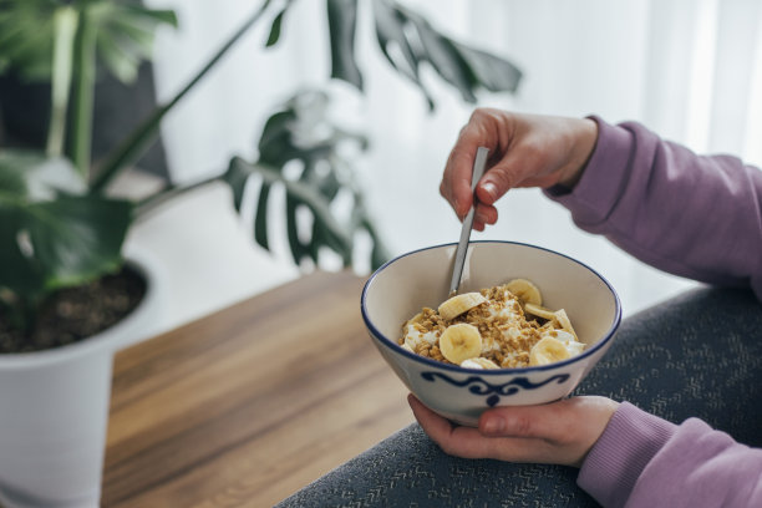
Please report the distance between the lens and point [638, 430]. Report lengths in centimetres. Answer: 66 centimetres
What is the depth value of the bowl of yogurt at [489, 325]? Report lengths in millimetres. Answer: 655 millimetres
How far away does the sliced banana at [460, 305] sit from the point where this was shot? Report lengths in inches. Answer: 26 inches
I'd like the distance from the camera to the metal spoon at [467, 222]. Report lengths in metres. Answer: 0.71 metres
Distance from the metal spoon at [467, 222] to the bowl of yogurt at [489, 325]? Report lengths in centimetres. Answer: 9 centimetres
